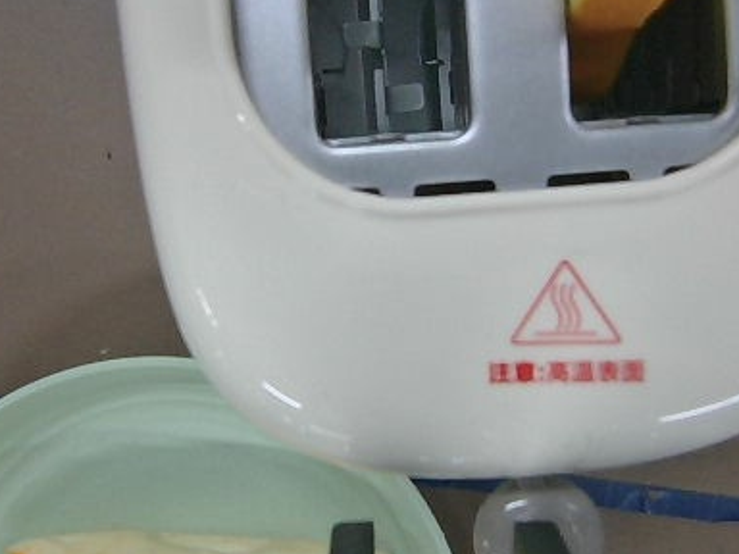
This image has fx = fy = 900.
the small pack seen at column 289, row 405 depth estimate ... no small pack visible
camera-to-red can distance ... not visible
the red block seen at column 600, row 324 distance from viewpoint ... not found
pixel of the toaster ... column 487, row 314
